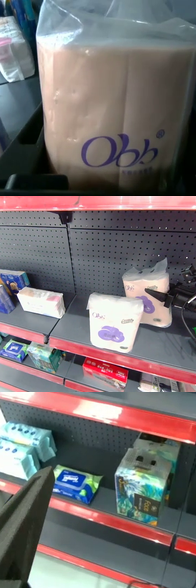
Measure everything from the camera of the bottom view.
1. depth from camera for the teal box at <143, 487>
58.5 cm
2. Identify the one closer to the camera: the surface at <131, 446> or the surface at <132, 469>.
the surface at <132, 469>
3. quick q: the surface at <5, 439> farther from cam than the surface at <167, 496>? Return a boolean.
true
